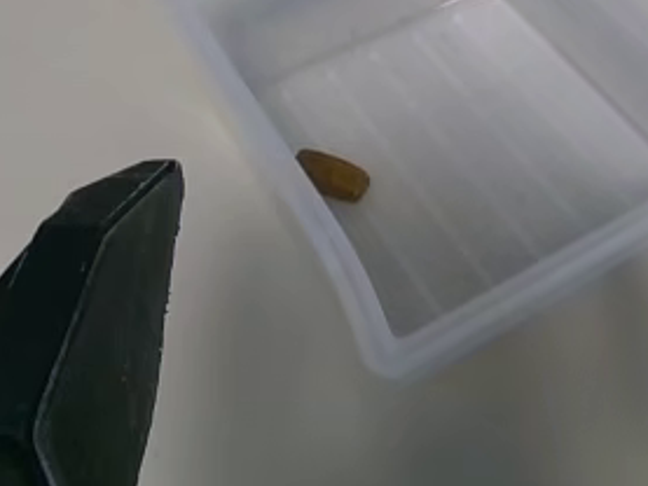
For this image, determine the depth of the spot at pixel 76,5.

24.5 cm.

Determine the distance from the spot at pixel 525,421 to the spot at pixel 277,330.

Roughly 5.4 cm.

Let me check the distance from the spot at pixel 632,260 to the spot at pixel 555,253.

It comes to 1.8 cm.

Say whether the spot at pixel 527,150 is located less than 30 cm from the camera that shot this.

yes

